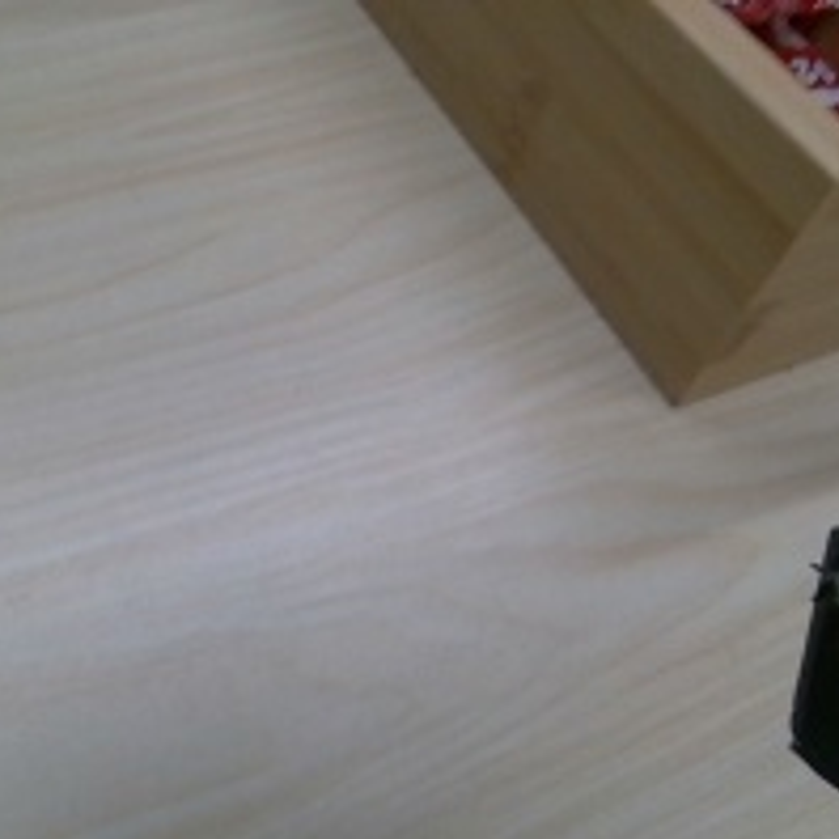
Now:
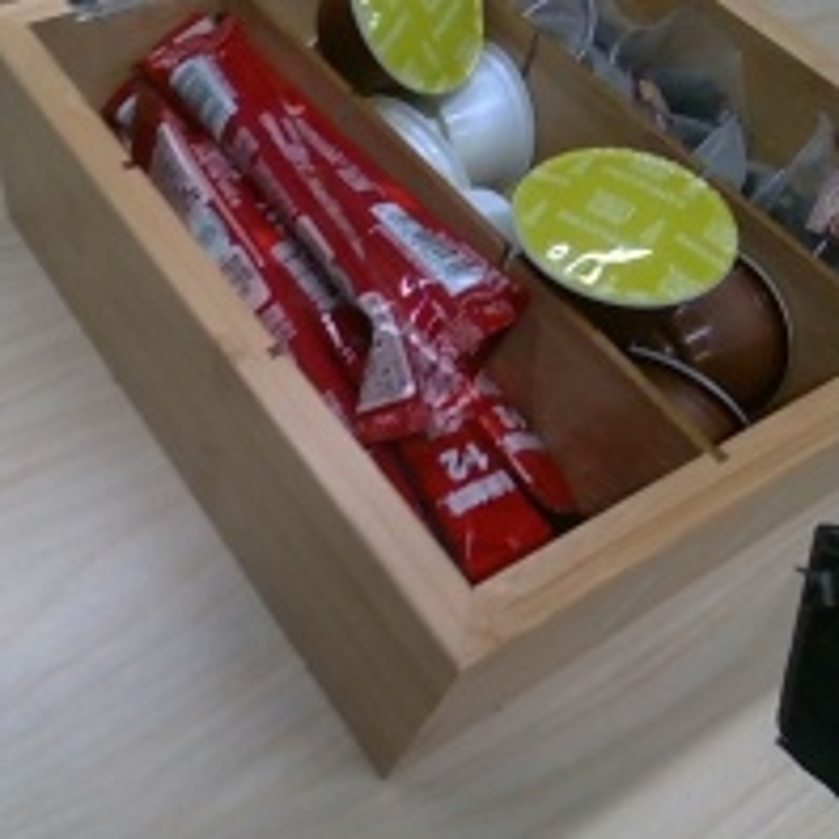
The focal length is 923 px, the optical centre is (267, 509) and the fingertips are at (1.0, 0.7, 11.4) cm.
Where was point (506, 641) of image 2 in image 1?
out of view
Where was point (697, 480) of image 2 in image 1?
out of view
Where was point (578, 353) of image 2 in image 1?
out of view
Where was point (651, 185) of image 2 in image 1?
out of view
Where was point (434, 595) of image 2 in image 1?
[804, 122]
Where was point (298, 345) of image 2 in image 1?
out of view
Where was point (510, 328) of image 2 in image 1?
out of view
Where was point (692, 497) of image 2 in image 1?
out of view
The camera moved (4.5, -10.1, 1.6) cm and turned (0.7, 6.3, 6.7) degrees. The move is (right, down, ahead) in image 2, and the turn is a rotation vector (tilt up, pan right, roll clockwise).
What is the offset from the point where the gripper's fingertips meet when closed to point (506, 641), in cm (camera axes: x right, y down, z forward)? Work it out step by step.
Match in image 1: out of view, so can't triangulate
Estimated depth: about 17.2 cm
Right of the camera = (x - centre x) * depth / focal length = (506 - 267) * 17.2 / 923 = 4.5 cm
Down from the camera = (y - centre y) * depth / focal length = (641 - 509) * 17.2 / 923 = 2.5 cm
From the fingertips = (right, down, depth) - fingertips = (4.5, 2.5, 17.2) - (1.0, 0.7, 11.4) = (3.5, 1.8, 5.8) cm
Would the fingertips close on that exact spot? no
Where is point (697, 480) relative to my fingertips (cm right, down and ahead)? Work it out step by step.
Match in image 1: out of view, so can't triangulate
Estimated depth: about 19.3 cm
Right of the camera = (x - centre x) * depth / focal length = (697 - 267) * 19.3 / 923 = 9.0 cm
Down from the camera = (y - centre y) * depth / focal length = (480 - 509) * 19.3 / 923 = -0.6 cm
From the fingertips = (right, down, depth) - fingertips = (9.0, -0.6, 19.3) - (1.0, 0.7, 11.4) = (8.0, -1.3, 7.9) cm
Would the fingertips close on that exact spot? no
